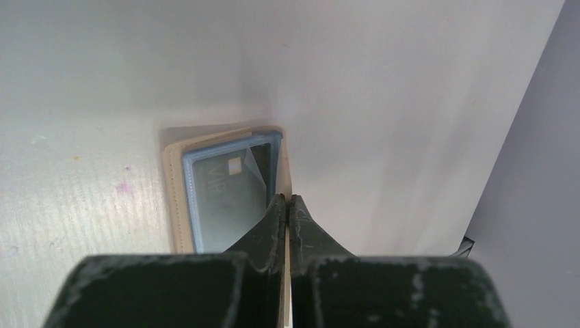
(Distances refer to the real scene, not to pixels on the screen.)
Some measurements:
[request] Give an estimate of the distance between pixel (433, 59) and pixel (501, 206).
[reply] 0.441 meters
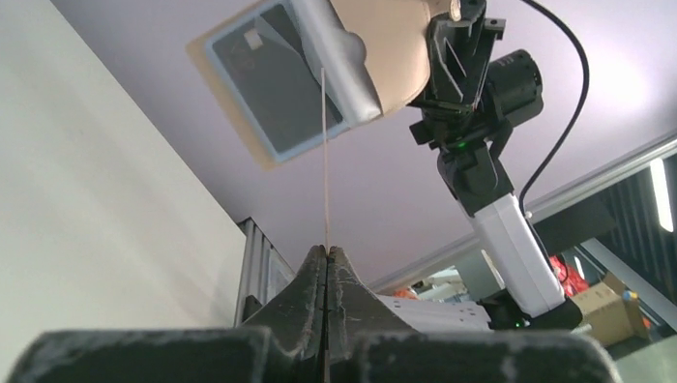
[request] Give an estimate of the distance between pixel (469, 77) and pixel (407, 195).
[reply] 0.503 meters
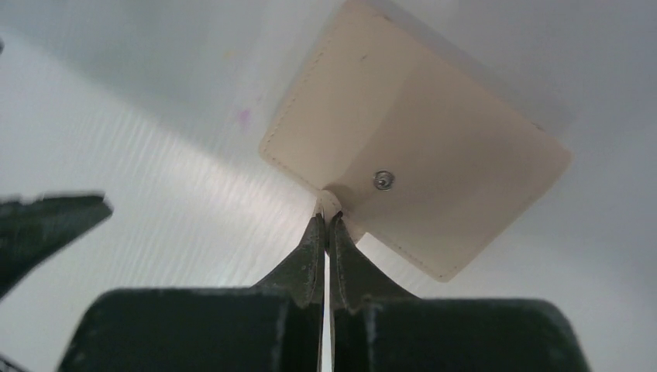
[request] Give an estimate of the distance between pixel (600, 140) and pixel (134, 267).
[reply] 0.244 meters
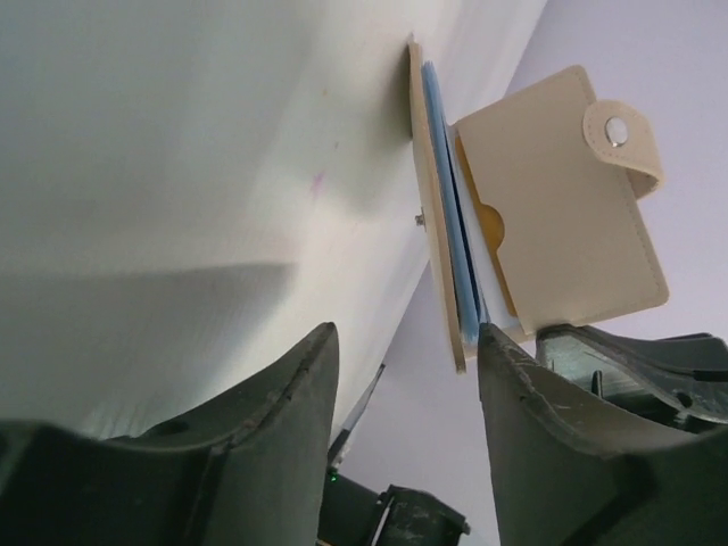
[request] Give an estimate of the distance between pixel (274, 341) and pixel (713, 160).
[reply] 0.741 meters
